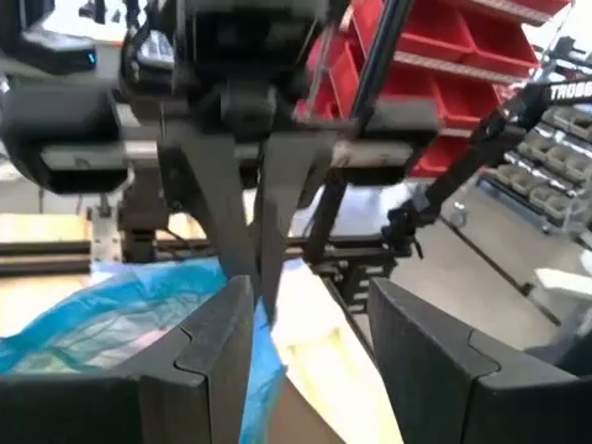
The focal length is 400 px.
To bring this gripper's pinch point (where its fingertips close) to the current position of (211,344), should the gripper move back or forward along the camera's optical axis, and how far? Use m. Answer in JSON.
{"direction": "back", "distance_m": 0.045}

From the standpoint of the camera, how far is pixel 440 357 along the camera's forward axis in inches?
2.70

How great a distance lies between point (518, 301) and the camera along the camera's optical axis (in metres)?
2.337

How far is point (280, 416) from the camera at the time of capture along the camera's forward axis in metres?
0.565

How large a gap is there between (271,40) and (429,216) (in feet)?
2.688

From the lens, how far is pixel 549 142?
3.305m

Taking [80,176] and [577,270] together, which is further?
[577,270]

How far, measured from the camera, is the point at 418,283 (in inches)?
88.65

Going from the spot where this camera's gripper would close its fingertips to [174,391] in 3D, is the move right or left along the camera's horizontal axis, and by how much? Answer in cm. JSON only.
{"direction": "left", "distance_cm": 2.0}

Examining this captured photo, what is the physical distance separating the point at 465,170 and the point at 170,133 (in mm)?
771

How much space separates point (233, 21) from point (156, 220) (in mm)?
560

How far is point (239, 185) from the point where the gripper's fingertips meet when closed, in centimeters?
6.5

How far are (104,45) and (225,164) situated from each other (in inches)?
43.50

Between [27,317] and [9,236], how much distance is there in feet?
0.698

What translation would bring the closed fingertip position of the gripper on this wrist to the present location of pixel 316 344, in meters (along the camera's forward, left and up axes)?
(0.592, -0.028, -0.196)

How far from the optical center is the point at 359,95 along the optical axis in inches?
27.51

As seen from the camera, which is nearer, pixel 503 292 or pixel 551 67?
pixel 503 292

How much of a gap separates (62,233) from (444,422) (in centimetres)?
84.1

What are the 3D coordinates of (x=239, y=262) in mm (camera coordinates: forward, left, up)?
(151, 21, -15)

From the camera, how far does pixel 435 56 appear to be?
6.740 feet

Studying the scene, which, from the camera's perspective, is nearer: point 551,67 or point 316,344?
point 316,344

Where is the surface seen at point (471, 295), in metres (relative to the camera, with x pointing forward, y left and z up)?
(2.277, -0.990, -0.415)

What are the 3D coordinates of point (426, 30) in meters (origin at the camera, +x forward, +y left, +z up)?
(2.050, -0.659, 0.976)

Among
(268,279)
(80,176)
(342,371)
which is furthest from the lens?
(342,371)

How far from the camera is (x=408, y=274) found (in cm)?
229.9

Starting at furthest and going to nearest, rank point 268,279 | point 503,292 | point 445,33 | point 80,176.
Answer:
1. point 503,292
2. point 445,33
3. point 80,176
4. point 268,279

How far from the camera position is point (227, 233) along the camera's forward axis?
0.152 m
